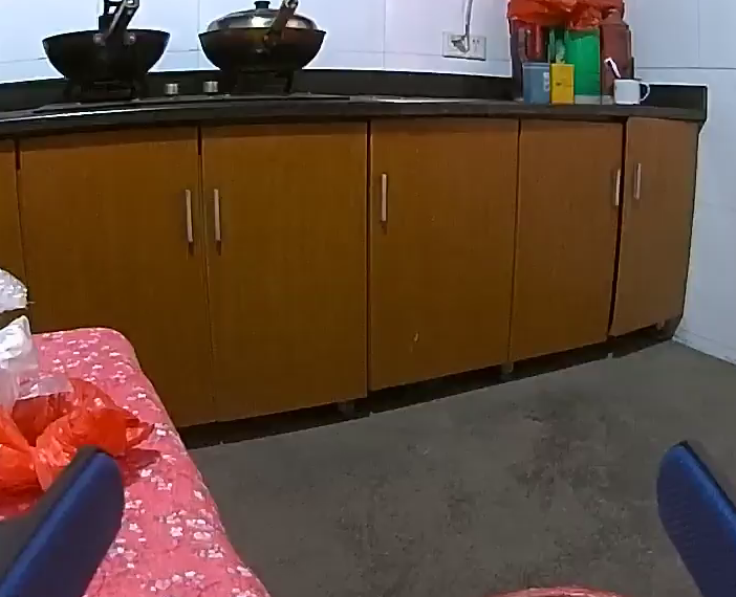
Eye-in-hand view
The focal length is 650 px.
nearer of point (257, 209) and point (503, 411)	point (257, 209)
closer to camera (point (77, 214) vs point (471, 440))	point (77, 214)
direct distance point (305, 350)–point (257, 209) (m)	0.35
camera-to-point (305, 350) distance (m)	1.49
